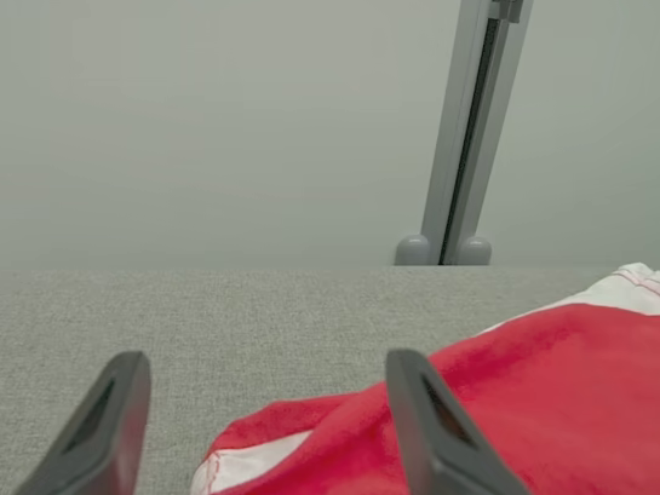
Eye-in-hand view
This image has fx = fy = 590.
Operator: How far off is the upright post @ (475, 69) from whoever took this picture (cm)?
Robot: 64.9 cm
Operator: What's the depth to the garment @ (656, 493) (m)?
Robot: 0.163 m
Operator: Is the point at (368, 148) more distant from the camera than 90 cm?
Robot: no
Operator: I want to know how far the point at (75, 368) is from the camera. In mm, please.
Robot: 256 mm
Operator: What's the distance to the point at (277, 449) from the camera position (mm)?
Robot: 170 mm
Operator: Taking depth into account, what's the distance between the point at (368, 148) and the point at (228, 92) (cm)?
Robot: 16.0 cm
